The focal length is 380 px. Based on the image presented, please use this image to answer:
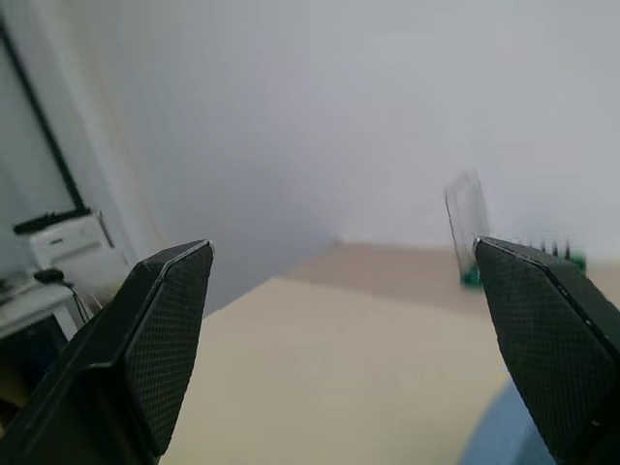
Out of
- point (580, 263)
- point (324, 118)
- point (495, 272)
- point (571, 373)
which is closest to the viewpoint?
point (571, 373)

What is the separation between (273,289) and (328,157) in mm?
299

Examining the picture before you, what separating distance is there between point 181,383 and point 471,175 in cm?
60.3

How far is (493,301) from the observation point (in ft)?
0.31

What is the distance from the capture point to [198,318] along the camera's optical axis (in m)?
0.09

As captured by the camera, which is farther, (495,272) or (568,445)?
(495,272)

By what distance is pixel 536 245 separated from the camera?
0.60 m

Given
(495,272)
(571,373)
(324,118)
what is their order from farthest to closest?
(324,118) > (495,272) > (571,373)

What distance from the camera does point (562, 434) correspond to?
68 millimetres

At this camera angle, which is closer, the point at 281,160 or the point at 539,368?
the point at 539,368

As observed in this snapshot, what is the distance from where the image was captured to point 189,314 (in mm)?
81

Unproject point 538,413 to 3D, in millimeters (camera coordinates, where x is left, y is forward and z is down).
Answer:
(-47, 75, 36)

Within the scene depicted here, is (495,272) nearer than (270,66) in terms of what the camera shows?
Yes

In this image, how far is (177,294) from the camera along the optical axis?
0.07m

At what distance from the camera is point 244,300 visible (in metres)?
0.73

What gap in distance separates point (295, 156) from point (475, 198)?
40.7 centimetres

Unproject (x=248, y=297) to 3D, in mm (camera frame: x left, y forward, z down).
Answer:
(108, 739, 126)

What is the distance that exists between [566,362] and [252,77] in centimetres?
88.3

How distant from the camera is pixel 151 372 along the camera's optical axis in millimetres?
64

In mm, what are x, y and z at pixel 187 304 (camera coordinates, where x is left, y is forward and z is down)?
(25, 80, 15)

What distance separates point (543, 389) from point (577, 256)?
1.920 ft

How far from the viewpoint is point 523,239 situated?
614 mm
